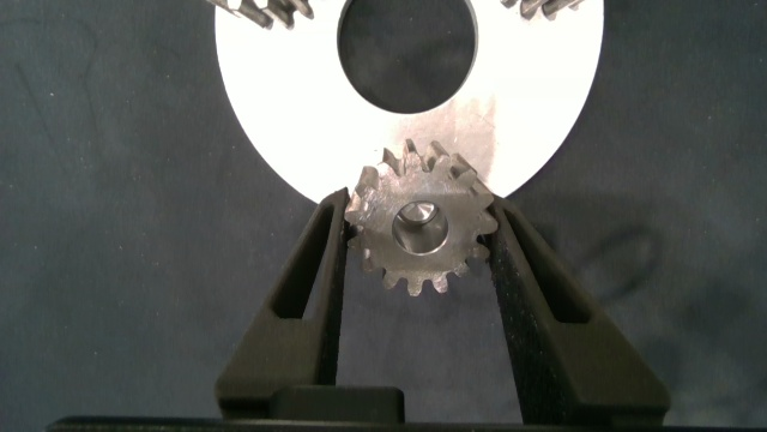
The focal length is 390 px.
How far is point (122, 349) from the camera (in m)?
0.184
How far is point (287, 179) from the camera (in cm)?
15.7
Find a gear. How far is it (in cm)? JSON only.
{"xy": [420, 216], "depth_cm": 12.2}
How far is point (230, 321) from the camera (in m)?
0.179
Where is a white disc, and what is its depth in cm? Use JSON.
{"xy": [320, 132], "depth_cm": 15.2}
